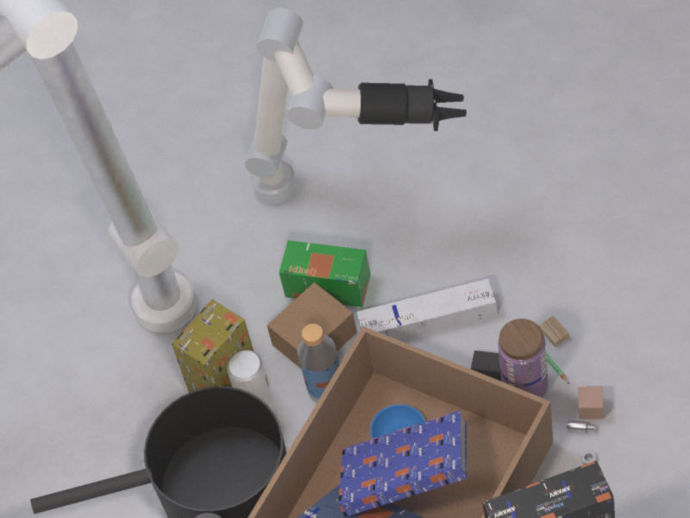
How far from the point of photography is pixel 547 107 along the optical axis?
3.42 m

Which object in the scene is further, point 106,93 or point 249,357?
point 106,93

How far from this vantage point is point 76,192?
3.43 metres

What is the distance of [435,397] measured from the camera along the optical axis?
10.306ft

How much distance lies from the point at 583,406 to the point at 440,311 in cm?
26.7

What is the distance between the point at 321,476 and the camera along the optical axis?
10.147 ft

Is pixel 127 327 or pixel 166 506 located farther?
pixel 127 327

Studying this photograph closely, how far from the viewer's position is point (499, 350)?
303.4 cm

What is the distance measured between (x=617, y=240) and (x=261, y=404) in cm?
62.5

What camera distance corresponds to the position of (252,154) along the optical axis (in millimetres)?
3286

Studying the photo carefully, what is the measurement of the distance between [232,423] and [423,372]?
0.30m

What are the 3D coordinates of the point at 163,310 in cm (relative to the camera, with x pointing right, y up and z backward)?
(-27.7, -7.8, -324.4)

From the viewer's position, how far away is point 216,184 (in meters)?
3.41

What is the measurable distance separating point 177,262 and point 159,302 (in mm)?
126

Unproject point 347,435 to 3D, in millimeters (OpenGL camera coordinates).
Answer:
(3, -259, -3125)

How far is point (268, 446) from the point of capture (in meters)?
3.13
